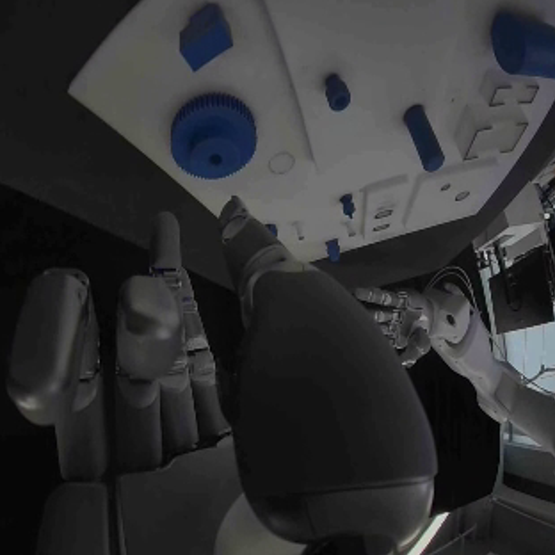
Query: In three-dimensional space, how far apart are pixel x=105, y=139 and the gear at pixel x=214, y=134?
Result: 8.6 centimeters
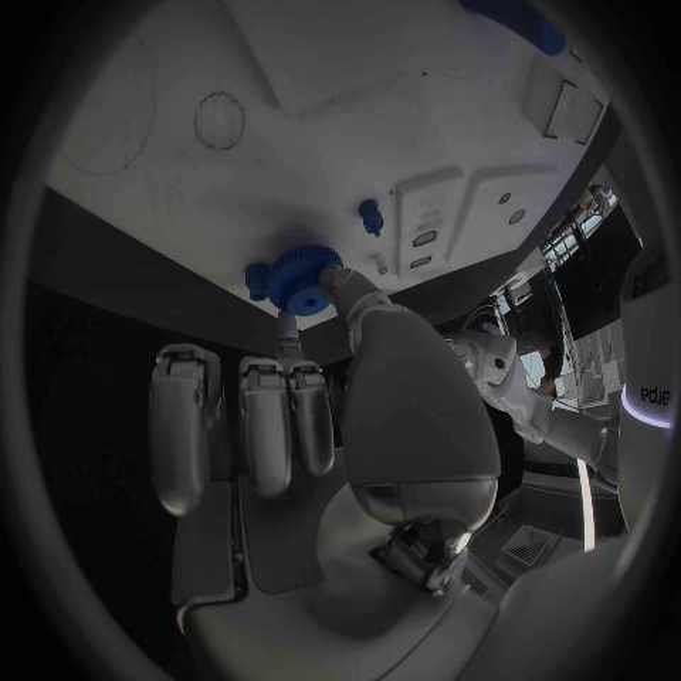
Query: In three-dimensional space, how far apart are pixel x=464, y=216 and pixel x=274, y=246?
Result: 16.8 centimeters
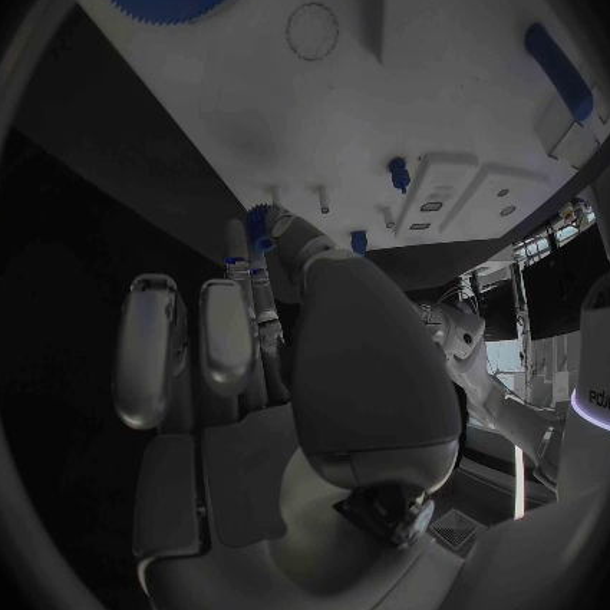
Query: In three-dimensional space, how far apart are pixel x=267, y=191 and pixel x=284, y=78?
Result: 8.7 centimeters
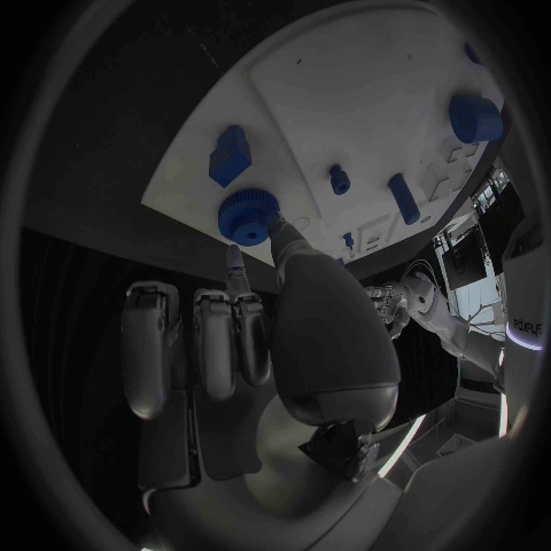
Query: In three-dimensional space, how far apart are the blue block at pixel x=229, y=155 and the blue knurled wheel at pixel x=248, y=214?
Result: 5.8 centimeters
